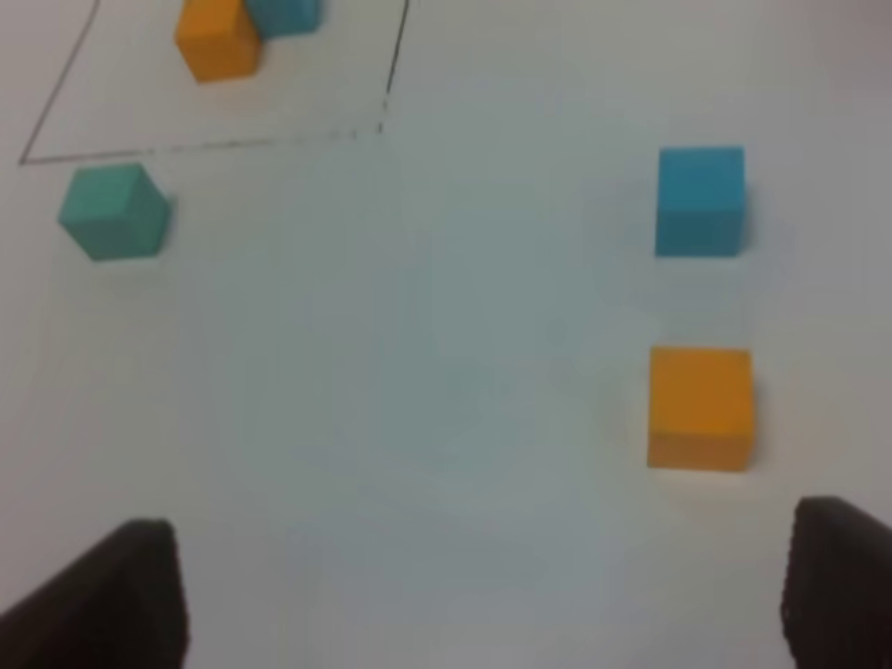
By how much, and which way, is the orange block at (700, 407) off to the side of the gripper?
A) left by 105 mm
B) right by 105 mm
B)
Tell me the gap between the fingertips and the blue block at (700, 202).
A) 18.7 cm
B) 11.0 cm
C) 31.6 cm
C)
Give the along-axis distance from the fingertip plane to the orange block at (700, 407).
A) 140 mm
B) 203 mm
B)
